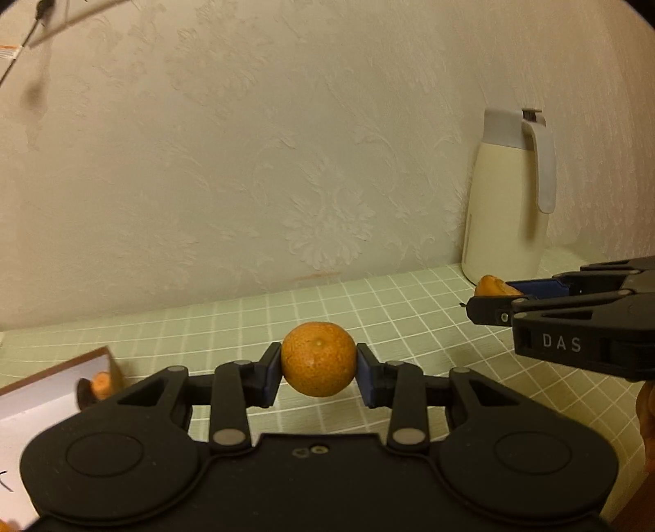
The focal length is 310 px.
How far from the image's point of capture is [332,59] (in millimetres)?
334

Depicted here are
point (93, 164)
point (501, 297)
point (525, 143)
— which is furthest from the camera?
point (93, 164)

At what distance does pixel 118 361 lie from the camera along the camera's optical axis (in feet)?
1.058

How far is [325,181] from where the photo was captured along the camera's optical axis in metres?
0.416

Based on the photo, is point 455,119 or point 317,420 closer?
point 317,420

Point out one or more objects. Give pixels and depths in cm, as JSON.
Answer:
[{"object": "green checked tablecloth", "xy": [367, 299], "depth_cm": 42.3}, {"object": "round mandarin", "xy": [319, 359], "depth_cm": 13.0}]

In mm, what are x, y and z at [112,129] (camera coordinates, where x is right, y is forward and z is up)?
(-289, 311, 204)

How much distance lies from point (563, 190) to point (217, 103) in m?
0.685

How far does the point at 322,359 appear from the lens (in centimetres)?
13.0

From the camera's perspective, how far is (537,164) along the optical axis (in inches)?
10.84

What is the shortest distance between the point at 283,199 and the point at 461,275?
0.304 metres

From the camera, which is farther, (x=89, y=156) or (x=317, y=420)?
(x=89, y=156)

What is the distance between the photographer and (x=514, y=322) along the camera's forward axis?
12.1 cm

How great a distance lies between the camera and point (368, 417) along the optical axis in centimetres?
25.6

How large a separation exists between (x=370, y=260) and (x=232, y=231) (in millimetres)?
219

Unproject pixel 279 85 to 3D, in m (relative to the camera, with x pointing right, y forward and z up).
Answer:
(-0.055, 0.340, 0.251)

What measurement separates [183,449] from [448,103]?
50.6 cm

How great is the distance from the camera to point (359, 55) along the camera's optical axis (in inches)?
13.26
